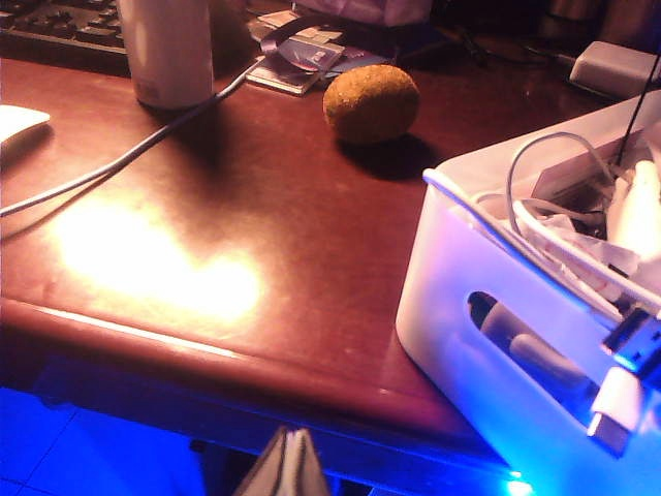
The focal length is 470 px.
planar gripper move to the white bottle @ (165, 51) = 125 mm left; 38 mm up
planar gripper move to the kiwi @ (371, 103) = 29 mm right; 8 mm up
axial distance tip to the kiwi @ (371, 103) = 277 mm
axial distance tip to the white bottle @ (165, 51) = 318 mm
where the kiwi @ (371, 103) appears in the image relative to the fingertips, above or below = above
